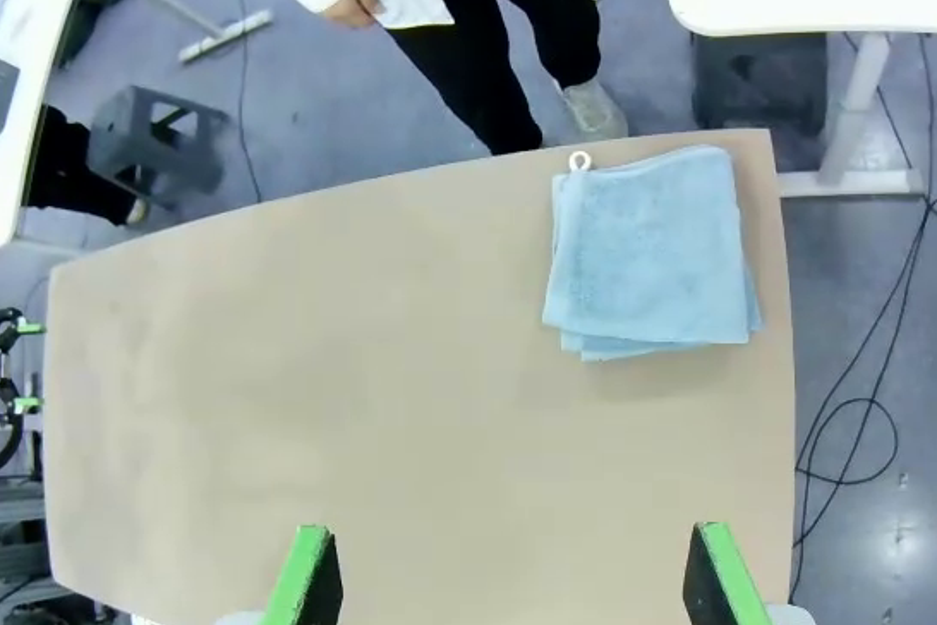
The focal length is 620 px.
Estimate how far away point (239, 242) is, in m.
0.775
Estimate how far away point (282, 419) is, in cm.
73.2
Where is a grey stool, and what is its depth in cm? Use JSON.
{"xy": [138, 148], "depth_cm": 168.9}
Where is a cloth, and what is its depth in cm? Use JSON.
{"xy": [649, 275], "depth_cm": 55.8}
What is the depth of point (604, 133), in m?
1.440
